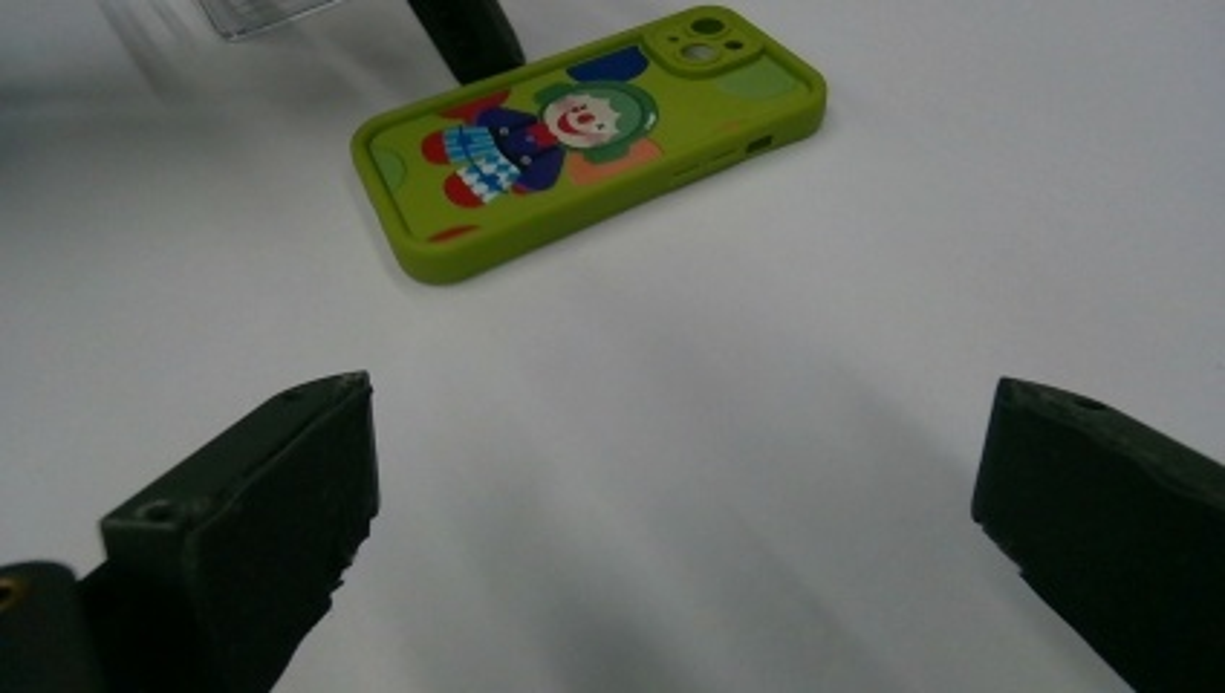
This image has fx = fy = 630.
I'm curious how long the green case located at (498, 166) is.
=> 148 millimetres
